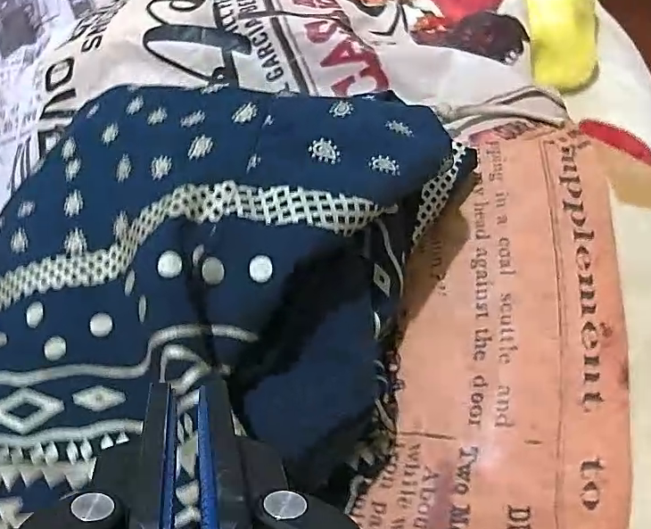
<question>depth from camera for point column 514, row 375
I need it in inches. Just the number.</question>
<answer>8.6</answer>
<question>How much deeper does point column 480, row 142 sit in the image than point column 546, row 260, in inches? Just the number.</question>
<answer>1.7</answer>
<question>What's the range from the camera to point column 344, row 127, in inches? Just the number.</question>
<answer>8.4</answer>
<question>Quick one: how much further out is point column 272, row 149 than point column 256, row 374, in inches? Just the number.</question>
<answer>1.1</answer>
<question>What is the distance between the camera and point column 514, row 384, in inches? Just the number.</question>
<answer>8.5</answer>
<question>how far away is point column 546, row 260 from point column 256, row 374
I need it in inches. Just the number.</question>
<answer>5.8</answer>
